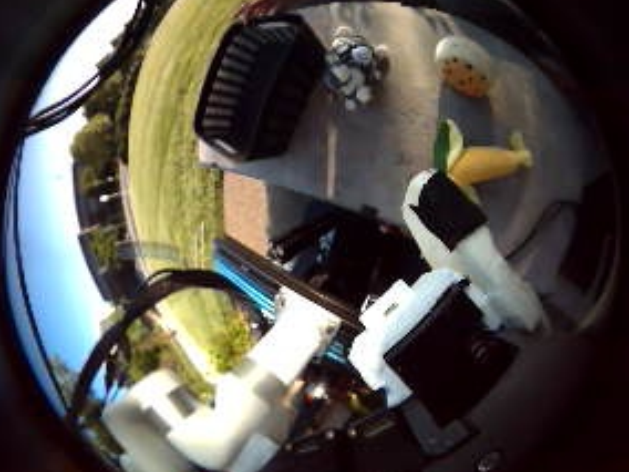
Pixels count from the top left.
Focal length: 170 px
The depth of the spot at pixel (x=308, y=353) is 0.3 m.
The depth of the spot at pixel (x=207, y=249) is 2.0 m.
Between the spot at pixel (x=209, y=253) and the spot at pixel (x=218, y=371), the one that lies farther from the camera is the spot at pixel (x=209, y=253).
